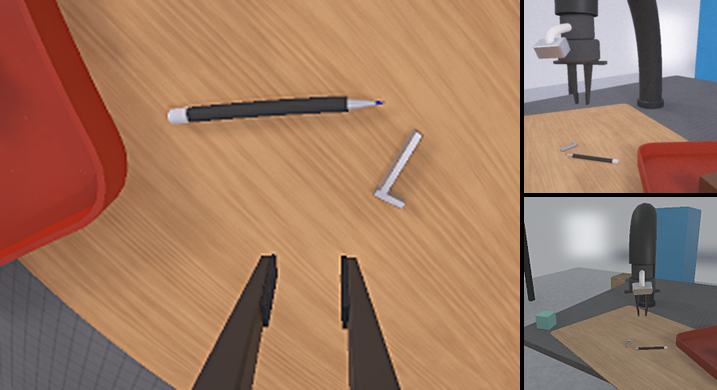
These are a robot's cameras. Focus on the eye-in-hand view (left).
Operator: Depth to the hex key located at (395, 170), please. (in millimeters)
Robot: 204 millimeters
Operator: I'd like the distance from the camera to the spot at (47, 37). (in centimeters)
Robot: 18.8 centimeters
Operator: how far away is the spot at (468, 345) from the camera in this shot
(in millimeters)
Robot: 254 millimeters
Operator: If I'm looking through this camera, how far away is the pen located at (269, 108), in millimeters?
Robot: 200 millimeters
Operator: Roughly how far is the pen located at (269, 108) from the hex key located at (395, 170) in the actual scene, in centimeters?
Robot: 7.1 centimeters
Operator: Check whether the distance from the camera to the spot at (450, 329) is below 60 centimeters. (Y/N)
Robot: Y
